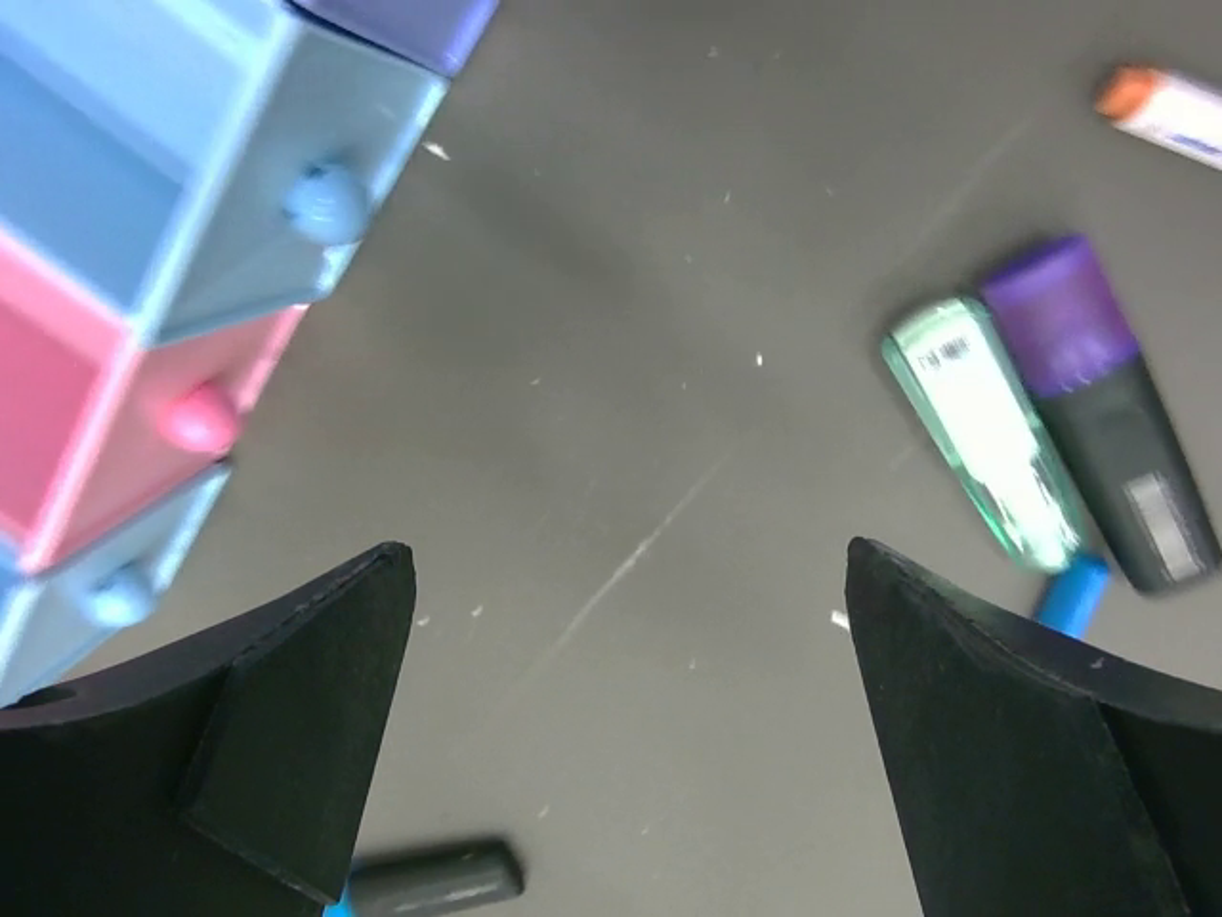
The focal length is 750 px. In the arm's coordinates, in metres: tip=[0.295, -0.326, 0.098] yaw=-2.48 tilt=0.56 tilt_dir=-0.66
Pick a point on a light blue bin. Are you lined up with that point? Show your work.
Light blue bin: pixel (155, 172)
Going straight down, the gripper lands at: (671, 435)
Gap right in the picture ~ -0.146 m
Gap up in the picture ~ 0.077 m
Picture right, in the arm's axes = (cos(yaw), sin(yaw)) = (cos(-2.48), sin(-2.48)) = (-0.789, -0.614)
Picture up, in the arm's axes = (-sin(yaw), cos(yaw)) = (0.614, -0.789)
Move = gap right * picture right + gap up * picture up = -0.146 * (-0.789, -0.614) + 0.077 * (0.614, -0.789) = (0.162, 0.029) m
Target = tip + move = (0.295, -0.326) + (0.162, 0.029) = (0.457, -0.297) m
Length of the move = sqrt(0.162**2 + 0.029**2) = 0.165 m
Lined up (within 0.02 m)? 0.165 >= 0.02, so no
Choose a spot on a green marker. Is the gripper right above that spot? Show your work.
Green marker: pixel (948, 362)
Going straight down, the gripper lands at: (671, 435)
Gap right in the picture ~ 0.073 m
Gap up in the picture ~ 0.027 m
Picture right, in the arm's axes = (cos(yaw), sin(yaw)) = (cos(-2.48), sin(-2.48)) = (-0.789, -0.614)
Picture up, in the arm's axes = (-sin(yaw), cos(yaw)) = (0.614, -0.789)
Move = gap right * picture right + gap up * picture up = 0.073 * (-0.789, -0.614) + 0.027 * (0.614, -0.789) = (-0.041, -0.066) m
Target = tip + move = (0.295, -0.326) + (-0.041, -0.066) = (0.254, -0.392) m
Length of the move = sqrt((-0.041)**2 + (-0.066)**2) = 0.078 m
Lined up (within 0.02 m)? 0.078 >= 0.02, so no
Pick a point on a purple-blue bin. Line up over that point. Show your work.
Purple-blue bin: pixel (434, 33)
Going straight down, the gripper lands at: (671, 435)
Gap right in the picture ~ -0.054 m
Gap up in the picture ~ 0.106 m
Picture right, in the arm's axes = (cos(yaw), sin(yaw)) = (cos(-2.48), sin(-2.48)) = (-0.789, -0.614)
Picture up, in the arm's axes = (-sin(yaw), cos(yaw)) = (0.614, -0.789)
Move = gap right * picture right + gap up * picture up = -0.054 * (-0.789, -0.614) + 0.106 * (0.614, -0.789) = (0.108, -0.050) m
Target = tip + move = (0.295, -0.326) + (0.108, -0.050) = (0.403, -0.376) m
Length of the move = sqrt(0.108**2 + (-0.050)**2) = 0.119 m
Lined up before moving (within 0.02 m)? 0.119 >= 0.02, so no
